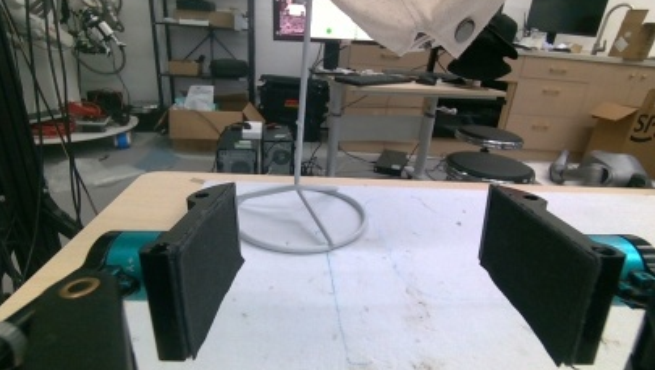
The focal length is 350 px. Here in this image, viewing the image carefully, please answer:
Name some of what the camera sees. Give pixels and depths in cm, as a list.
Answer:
- hat [416, 20]: 18.4 cm

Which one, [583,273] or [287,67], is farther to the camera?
[287,67]

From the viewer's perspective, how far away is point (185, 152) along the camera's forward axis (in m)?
2.410

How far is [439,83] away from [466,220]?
1539mm

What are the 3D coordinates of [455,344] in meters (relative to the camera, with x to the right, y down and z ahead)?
(0.079, 0.099, 0.214)

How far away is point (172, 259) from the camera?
0.214ft

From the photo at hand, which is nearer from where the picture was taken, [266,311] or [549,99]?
[266,311]

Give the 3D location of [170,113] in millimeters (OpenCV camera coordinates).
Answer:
(-1048, -475, 2341)

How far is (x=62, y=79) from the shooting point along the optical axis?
2.203 meters

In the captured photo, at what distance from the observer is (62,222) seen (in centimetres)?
99.8

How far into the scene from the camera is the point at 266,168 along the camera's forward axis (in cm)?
171.8

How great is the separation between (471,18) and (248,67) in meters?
2.752

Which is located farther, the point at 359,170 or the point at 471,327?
the point at 359,170

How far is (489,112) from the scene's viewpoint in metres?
2.745

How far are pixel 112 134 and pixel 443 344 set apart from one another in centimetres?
277.1

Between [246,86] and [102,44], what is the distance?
0.982 m

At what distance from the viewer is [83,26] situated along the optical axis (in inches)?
86.82

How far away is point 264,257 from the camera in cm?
28.0
